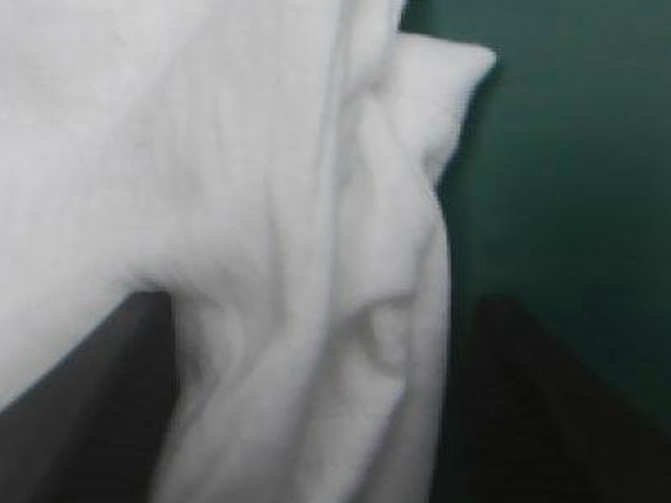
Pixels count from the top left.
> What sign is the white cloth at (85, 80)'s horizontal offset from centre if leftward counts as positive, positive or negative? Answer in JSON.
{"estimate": "positive"}
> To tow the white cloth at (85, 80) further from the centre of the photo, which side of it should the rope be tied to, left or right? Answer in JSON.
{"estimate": "left"}
